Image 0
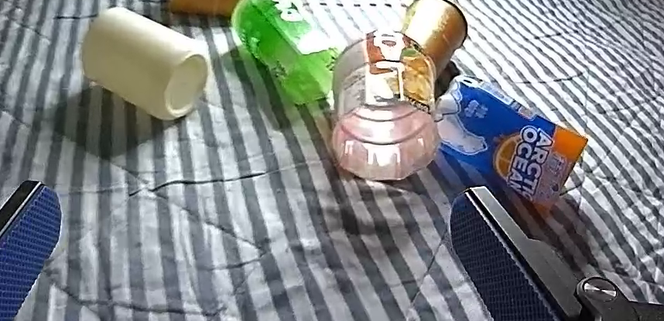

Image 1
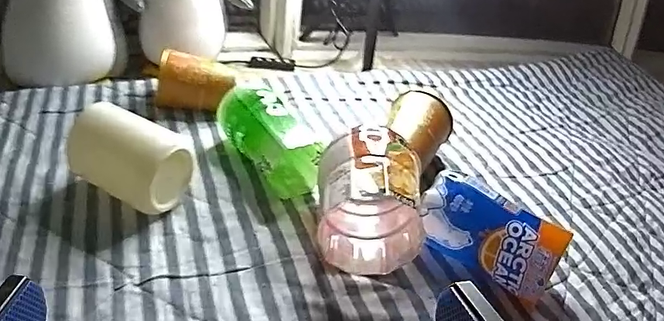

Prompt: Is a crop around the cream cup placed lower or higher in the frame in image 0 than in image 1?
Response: higher

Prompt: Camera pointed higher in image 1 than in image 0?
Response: yes

